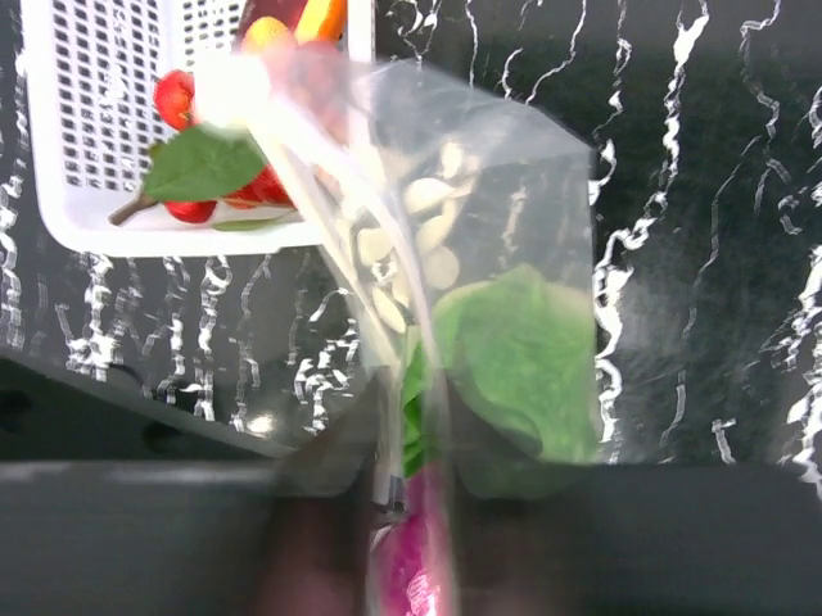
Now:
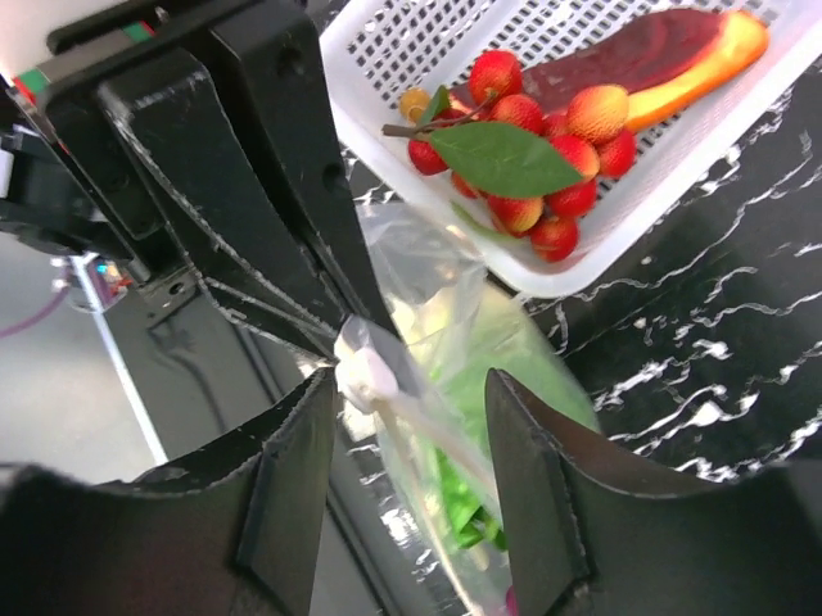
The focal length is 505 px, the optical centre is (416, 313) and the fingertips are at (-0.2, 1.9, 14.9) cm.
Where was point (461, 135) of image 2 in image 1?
[161, 173]
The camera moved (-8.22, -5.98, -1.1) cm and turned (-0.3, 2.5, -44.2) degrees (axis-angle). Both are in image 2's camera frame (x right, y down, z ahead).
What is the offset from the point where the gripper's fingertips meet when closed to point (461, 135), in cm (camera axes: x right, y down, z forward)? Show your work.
In image 1: (161, 173)
Lens distortion: small
Corrected for the turn = (161, 173) rotated by (0.3, -2.5, 44.2) degrees = (310, 19)
Shift in x = 310 - 461 = -151 px
Pixels from centre = 310 - 416 = -106 px
Depth = (focal length · move right - pixels from centre · move ahead) / shift = (505 · (-8.22) - (-106) · (-1.1)) / (-151) = (-4151.1 - 116.6) / (-151) = -4267.7 / (-151) = 28.3 cm
Right of the camera = (x - centre x) · depth / focal length = (461 - 416) · 28.3 / 505 = 2.5 cm
Down from the camera = (y - centre y) · depth / focal length = (135 - 313) · 28.3 / 505 = -10.0 cm
Offset = (right, down, depth) - fingertips = (2.5, -10.0, 28.3) - (-0.2, 1.9, 14.9) = (2.7, -11.9, 13.4) cm
Would the fingertips close on that exact spot? no
